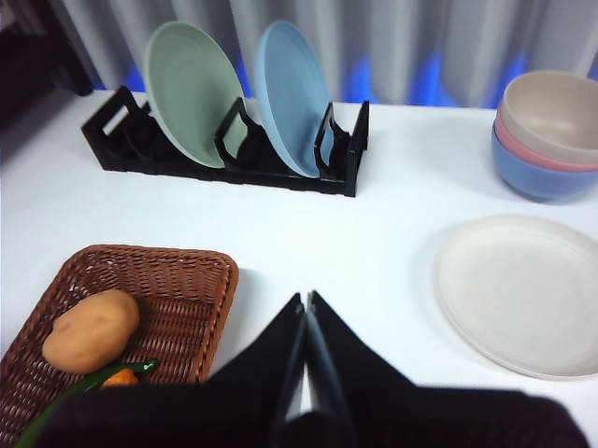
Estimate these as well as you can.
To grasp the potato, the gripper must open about 2.4 in.
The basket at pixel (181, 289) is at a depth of 18.2 in.
